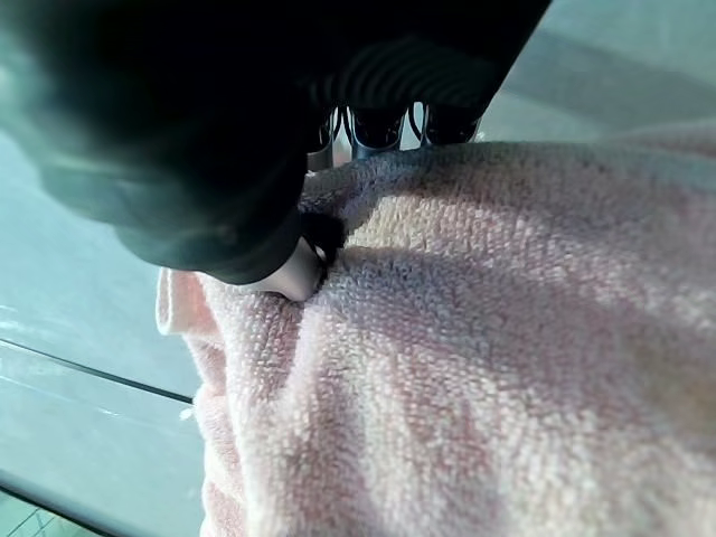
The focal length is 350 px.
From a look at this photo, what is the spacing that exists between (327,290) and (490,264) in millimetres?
48

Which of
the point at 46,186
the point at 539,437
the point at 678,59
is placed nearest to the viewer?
the point at 46,186

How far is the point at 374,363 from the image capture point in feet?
0.315

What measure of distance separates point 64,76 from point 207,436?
12.5cm

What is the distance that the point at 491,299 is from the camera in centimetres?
10.3

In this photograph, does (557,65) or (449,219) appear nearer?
(449,219)

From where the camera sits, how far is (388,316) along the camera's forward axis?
9.6 centimetres

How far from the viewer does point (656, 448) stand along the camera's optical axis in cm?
8.6

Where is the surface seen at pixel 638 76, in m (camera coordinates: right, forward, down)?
(0.165, 0.194, -0.114)

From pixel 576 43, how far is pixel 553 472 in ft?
0.740

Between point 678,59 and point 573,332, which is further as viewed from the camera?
point 678,59

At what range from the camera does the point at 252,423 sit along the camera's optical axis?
0.310 feet

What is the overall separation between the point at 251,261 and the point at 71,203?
0.036 meters

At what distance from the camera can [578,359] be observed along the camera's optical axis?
0.098 m

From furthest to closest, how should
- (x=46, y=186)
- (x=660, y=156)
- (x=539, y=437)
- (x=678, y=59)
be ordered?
1. (x=678, y=59)
2. (x=660, y=156)
3. (x=539, y=437)
4. (x=46, y=186)

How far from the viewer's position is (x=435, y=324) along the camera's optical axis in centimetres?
9.9

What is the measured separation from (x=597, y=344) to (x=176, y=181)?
0.368ft

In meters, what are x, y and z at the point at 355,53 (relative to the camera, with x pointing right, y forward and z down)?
(0.003, 0.064, -0.041)

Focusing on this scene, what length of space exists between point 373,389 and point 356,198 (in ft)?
0.178

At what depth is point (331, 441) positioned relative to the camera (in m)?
0.096

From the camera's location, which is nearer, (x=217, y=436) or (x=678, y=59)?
(x=217, y=436)

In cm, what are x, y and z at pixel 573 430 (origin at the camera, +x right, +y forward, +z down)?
(5.9, 9.0, 3.7)

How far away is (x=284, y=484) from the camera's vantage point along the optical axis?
94 mm
